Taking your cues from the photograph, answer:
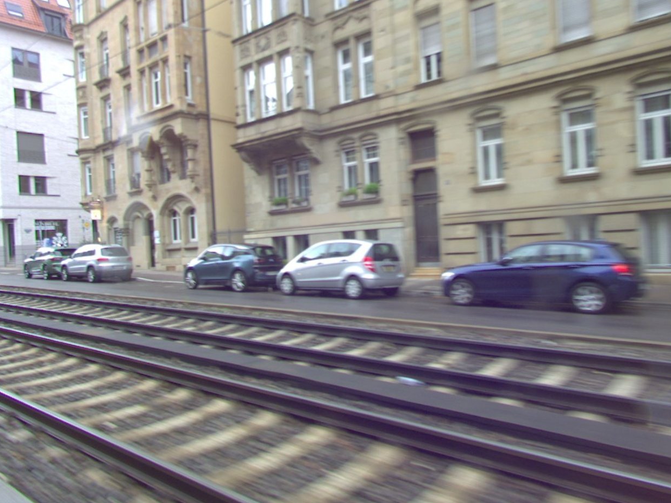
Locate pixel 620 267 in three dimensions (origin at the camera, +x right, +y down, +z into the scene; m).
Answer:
(5.37, 0.30, 10.20)

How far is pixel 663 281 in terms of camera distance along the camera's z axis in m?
13.5

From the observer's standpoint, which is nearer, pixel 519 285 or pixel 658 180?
pixel 519 285

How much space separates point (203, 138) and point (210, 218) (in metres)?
3.73

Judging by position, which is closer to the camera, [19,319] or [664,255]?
[19,319]

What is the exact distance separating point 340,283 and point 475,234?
16.7ft

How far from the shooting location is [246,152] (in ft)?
74.5

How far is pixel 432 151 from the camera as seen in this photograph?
18369 millimetres

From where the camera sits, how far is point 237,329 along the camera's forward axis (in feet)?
31.4

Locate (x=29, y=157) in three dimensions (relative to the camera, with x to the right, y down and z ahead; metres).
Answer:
(-25.79, -7.69, 45.78)

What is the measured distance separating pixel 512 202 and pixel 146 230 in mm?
21503

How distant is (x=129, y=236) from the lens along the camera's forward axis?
104 feet

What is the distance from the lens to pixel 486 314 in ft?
35.5

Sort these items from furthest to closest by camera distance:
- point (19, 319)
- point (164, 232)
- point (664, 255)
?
point (164, 232)
point (664, 255)
point (19, 319)

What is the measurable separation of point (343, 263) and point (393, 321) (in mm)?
5817

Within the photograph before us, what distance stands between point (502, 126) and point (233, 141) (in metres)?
15.1

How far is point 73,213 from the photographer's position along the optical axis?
48268 mm

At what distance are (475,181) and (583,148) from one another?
322 centimetres

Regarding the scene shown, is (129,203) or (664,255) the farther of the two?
(129,203)

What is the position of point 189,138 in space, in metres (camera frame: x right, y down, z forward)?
(-6.99, -5.26, 25.93)

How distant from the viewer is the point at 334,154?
20609 millimetres

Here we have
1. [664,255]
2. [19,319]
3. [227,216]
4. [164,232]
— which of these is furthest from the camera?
[164,232]

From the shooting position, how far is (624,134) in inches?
554
